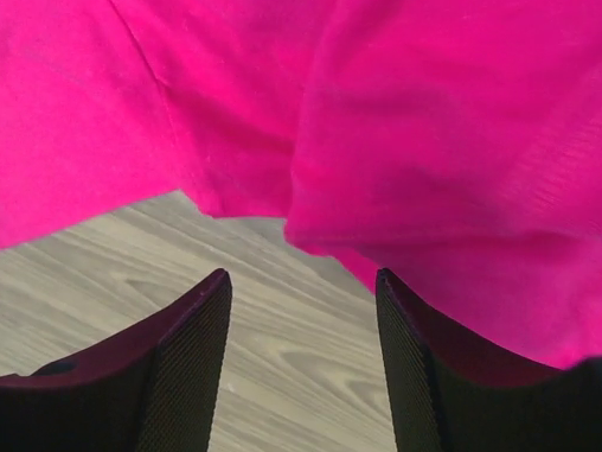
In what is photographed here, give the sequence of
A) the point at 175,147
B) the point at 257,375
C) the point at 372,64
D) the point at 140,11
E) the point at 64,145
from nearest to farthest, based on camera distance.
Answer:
the point at 372,64 → the point at 140,11 → the point at 175,147 → the point at 64,145 → the point at 257,375

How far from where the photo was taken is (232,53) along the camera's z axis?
170 millimetres

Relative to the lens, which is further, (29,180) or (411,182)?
(29,180)

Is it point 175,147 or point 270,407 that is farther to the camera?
point 270,407

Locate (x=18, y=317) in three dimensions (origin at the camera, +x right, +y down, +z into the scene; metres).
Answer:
(-0.177, 0.057, 0.298)

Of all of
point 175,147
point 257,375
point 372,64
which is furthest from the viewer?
point 257,375

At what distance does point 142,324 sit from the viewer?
102 mm

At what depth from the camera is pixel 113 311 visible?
26.4 cm

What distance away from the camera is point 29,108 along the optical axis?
219 millimetres

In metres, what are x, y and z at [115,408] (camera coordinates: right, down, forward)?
(-0.027, 0.026, 0.068)

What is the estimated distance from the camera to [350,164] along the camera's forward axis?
0.15m

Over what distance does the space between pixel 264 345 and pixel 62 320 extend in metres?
0.13

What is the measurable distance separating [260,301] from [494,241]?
0.381ft

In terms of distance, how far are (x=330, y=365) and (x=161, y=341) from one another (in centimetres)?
15.1

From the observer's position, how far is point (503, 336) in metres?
0.17

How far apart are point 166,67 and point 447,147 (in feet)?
0.37

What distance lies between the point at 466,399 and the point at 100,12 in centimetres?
19.2

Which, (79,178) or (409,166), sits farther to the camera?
(79,178)

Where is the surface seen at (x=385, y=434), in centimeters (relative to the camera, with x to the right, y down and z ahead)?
(4.3, 10.6, 23.6)

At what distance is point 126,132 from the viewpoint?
204 millimetres

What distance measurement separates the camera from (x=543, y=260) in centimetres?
15.5

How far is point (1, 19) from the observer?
20.3cm

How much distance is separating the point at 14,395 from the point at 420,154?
121 millimetres
